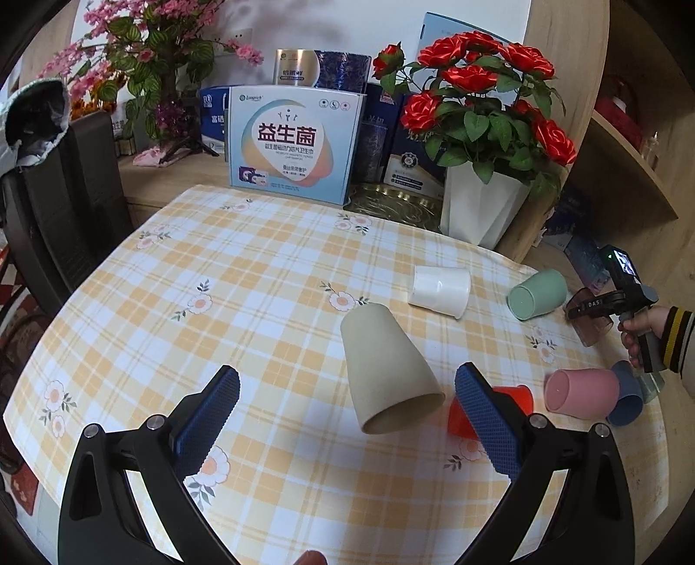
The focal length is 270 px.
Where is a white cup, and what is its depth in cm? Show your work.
Pixel: (440, 289)
Edges: (435, 311), (445, 267)
Span in the image = √((445 - 435)² + (311 - 267)²) = 45 px
True span ≈ 5.2 cm
Distance from the camera = focal length · true span / span in the image = 270 · 5.2 / 45 = 31.2 cm
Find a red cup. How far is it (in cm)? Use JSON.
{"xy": [459, 426], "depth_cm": 19.4}
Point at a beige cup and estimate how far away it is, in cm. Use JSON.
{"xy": [394, 387], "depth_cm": 17.6}
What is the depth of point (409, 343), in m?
0.219
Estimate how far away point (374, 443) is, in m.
0.203
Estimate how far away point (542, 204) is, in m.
0.353
